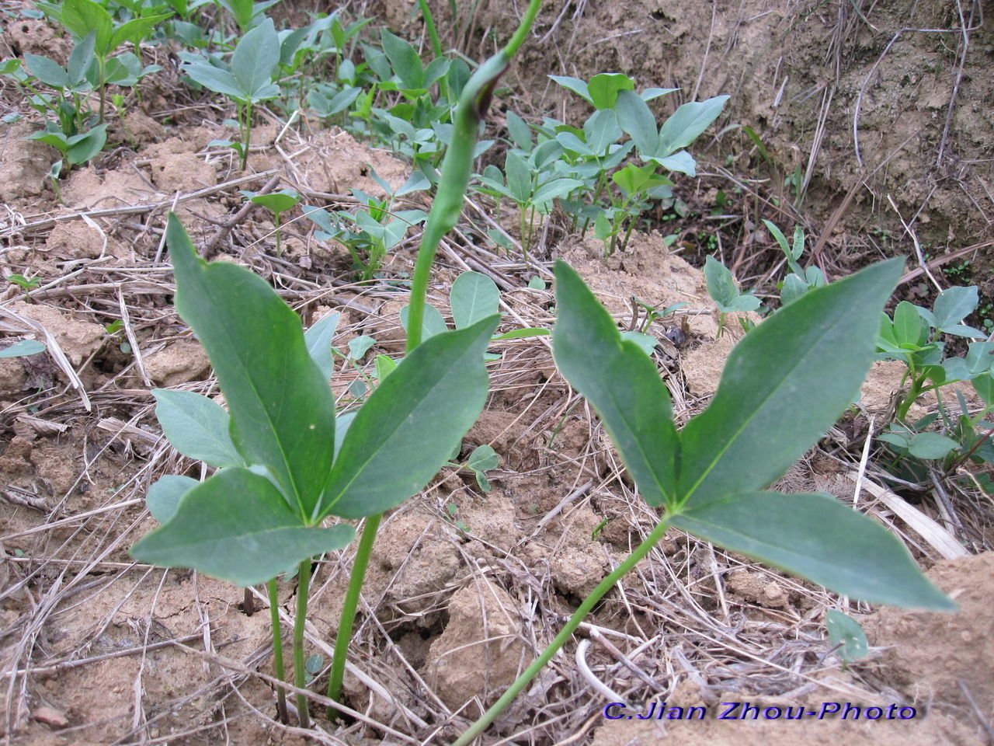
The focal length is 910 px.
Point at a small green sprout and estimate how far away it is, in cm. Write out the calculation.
Location: (244, 78)
Endpoints: (241, 169), (267, 18)
Apparent span = √((267 - 241)² + (169 - 18)²) = 153 px
Actual span ≈ 9.2 cm
Depth = focal length × actual span / apparent span = 910 × 9.2 / 153 = 54.7 cm
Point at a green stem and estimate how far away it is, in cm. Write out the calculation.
Location: (350, 609)
Endpoints: (328, 716), (372, 515)
Apparent span = √((372 - 328)² + (716 - 515)²) = 206 px
Actual span ≈ 6.2 cm
Depth = focal length × actual span / apparent span = 910 × 6.2 / 206 = 27.4 cm
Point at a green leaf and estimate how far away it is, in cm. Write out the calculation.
Location: (258, 370)
Endpoints: (172, 215), (321, 489)
Apparent span = √((321 - 172)² + (489 - 215)²) = 312 px
Actual span ≈ 8.6 cm
Depth = focal length × actual span / apparent span = 910 × 8.6 / 312 = 25.1 cm
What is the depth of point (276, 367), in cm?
25.5
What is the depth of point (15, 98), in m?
0.603
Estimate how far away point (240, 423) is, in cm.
24.8
